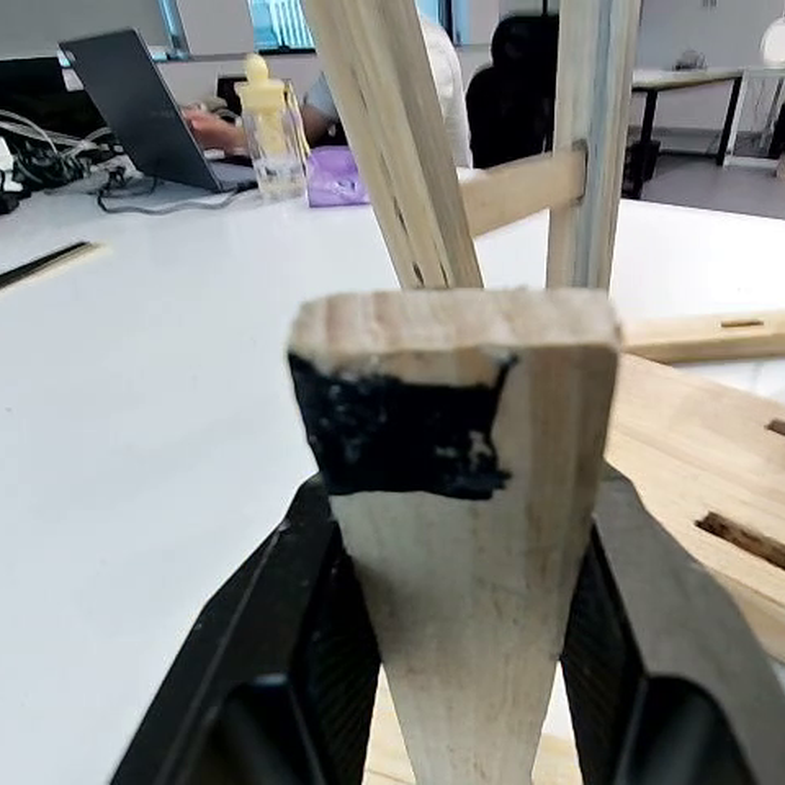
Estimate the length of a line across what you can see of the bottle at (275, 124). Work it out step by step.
Actual size: about 8.2 cm
Opposite edges: (246, 131), (299, 120)
Apparent size = sqrt((299 - 246)^2 + (131 - 120)^2) = 54 px
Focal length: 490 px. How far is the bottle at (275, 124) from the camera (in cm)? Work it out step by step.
Distance from the camera = focal length * actual size / apparent size = 490 * 8.2 / 54 = 74.4 cm
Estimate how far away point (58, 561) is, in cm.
23.9
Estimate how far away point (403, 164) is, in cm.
17.6
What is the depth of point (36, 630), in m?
0.209
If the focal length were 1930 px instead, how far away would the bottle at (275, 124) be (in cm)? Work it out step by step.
Distance from the camera = focal length * actual size / apparent size = 1930 * 8.2 / 54 = 293.1 cm
